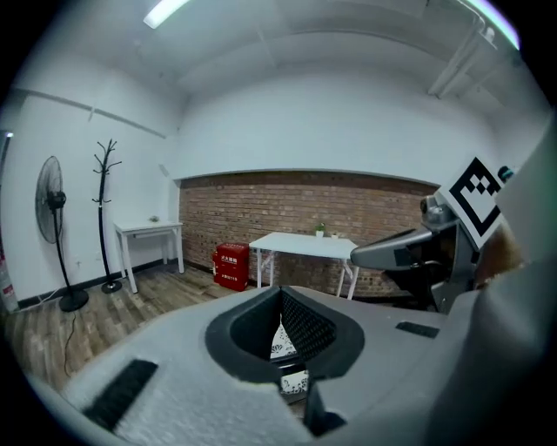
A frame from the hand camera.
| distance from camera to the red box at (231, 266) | 1.46 m. |
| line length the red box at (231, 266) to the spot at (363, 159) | 1.82 m. |
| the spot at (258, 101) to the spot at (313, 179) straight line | 1.24 m. |
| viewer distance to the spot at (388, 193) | 1.14 m. |
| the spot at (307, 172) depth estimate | 1.36 m. |
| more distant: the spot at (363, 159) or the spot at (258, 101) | The spot at (258, 101). |
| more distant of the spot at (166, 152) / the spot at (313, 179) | The spot at (166, 152). |
